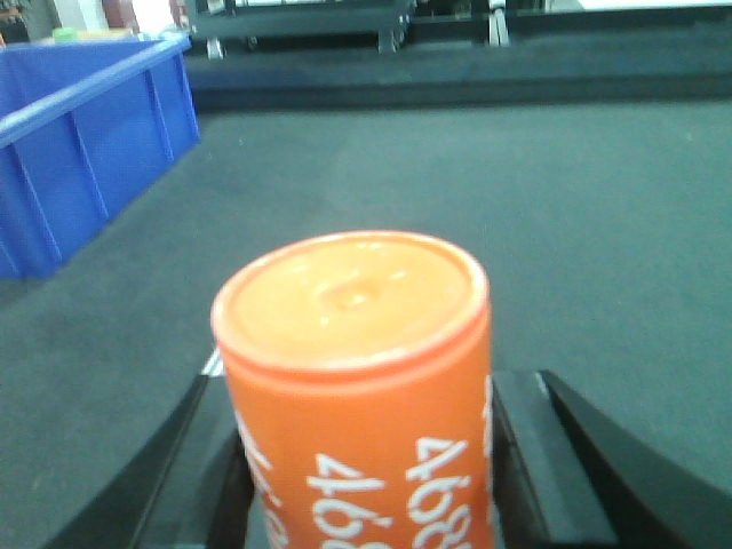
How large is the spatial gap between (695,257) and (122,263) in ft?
2.034

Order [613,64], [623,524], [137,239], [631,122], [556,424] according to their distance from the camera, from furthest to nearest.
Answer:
[613,64] > [631,122] > [137,239] > [556,424] > [623,524]

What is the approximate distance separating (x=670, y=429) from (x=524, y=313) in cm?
15.6

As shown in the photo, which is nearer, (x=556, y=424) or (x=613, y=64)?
(x=556, y=424)

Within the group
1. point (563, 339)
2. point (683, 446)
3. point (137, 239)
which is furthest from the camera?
point (137, 239)

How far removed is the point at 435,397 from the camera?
78mm

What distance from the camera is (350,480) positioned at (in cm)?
8.1

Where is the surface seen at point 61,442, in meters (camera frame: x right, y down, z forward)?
(-0.234, 0.144, 0.439)

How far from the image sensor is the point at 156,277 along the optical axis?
2.065ft

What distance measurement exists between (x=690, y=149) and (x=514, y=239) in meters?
0.347

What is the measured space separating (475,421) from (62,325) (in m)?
0.580

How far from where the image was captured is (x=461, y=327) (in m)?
0.080

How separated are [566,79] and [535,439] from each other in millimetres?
1007

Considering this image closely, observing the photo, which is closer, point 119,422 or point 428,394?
point 428,394

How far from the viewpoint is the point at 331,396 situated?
0.074m

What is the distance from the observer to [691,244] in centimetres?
60.1

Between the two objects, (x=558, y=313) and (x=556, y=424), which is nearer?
(x=556, y=424)

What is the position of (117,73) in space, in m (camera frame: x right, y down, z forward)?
(-0.320, -0.233, 0.735)

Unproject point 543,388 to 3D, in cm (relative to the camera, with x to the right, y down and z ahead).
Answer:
(3.0, 2.3, 9.7)

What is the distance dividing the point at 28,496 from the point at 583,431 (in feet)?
1.438

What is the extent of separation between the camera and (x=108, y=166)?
73.5cm

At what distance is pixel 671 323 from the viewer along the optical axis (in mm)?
499

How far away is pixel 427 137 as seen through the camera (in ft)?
3.025
